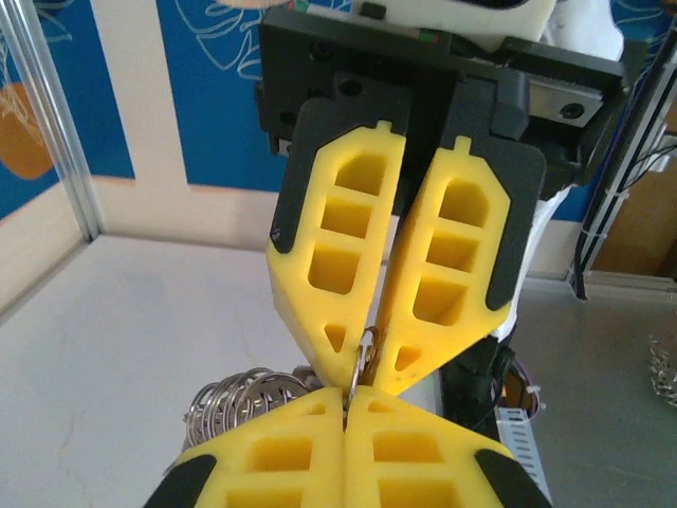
<question>is the point at <136, 464> further away than 49 in from cam
1. Yes
2. No</question>
<answer>2</answer>
<question>What distance is the point at <116, 456> from the camera at?
1. 13 in
2. 8 in
3. 20 in</question>
<answer>3</answer>
<question>Is the point at <163, 217> less than 20 in away from where the picture was taken?
1. Yes
2. No</question>
<answer>2</answer>
